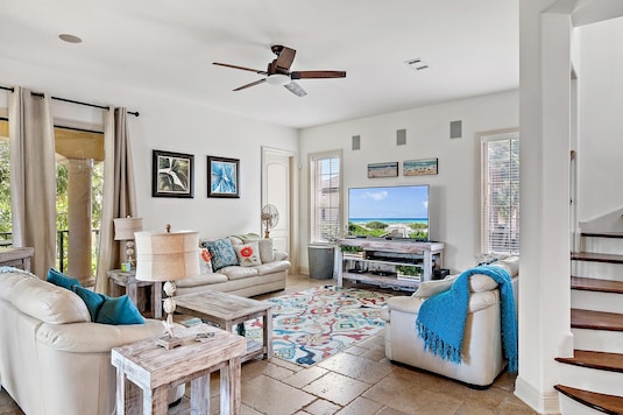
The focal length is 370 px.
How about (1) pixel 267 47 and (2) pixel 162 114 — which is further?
(2) pixel 162 114

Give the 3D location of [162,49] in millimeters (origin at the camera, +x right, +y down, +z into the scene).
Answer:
(-1491, -1577, 3706)

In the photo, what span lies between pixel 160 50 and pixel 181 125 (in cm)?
191

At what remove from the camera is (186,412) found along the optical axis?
245 cm

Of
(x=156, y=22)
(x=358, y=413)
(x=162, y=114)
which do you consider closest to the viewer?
(x=358, y=413)

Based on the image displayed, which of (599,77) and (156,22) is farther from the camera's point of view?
(599,77)

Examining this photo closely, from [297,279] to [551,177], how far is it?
5.00 meters

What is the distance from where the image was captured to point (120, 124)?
15.7ft

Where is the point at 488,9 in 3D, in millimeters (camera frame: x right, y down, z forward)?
(1420, -1585, 2998)

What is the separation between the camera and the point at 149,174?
204 inches

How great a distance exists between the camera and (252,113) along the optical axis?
6.31m

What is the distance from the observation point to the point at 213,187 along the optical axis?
597cm

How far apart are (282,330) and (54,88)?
381 cm

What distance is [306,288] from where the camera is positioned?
602cm

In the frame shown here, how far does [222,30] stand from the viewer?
330 centimetres

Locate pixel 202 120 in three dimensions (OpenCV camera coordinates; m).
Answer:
(-1.72, -1.36, 5.84)

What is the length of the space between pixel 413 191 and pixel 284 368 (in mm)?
3524

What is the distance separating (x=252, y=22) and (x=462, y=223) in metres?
4.03

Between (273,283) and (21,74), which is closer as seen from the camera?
(21,74)

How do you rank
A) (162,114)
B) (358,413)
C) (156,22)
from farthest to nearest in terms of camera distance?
(162,114) > (156,22) > (358,413)

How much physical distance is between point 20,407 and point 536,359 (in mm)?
3390

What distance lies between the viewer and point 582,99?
149 inches

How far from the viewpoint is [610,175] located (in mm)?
3759
